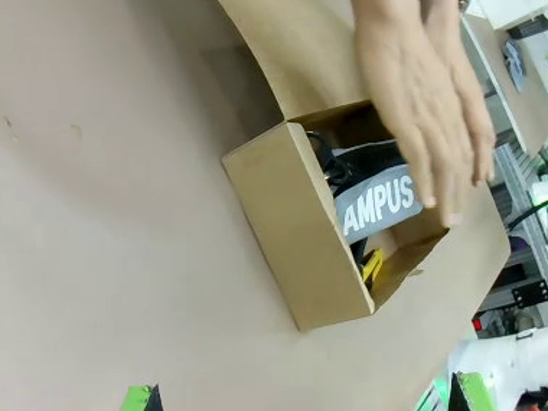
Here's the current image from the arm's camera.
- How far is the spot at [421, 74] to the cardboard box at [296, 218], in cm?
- It's about 16.3 cm.
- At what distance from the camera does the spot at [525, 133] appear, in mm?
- The camera is 1897 mm from the spot at [525, 133].
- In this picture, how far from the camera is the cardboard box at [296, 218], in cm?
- Close to 45.2 cm.
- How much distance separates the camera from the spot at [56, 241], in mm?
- Close to 344 mm.
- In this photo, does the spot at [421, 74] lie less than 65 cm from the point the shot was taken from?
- yep
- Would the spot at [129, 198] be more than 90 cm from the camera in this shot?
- nope
